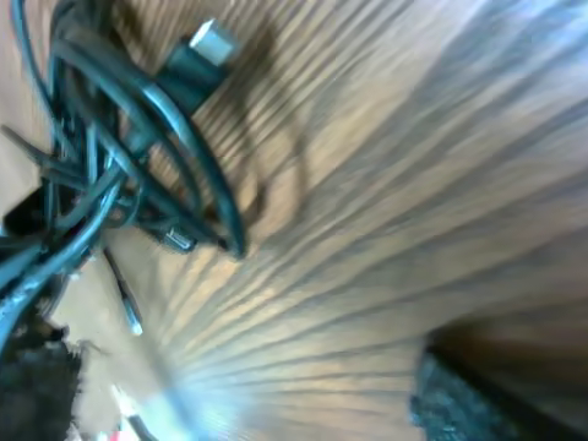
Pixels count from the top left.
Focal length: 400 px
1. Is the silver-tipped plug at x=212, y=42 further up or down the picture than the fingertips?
Up.
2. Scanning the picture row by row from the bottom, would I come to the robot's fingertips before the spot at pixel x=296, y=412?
No.
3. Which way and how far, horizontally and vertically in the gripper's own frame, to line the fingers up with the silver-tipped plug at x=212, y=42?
1.0 centimeters left; 7.0 centimeters up.
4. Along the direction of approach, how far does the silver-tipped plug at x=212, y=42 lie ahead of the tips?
~2.8 centimeters.
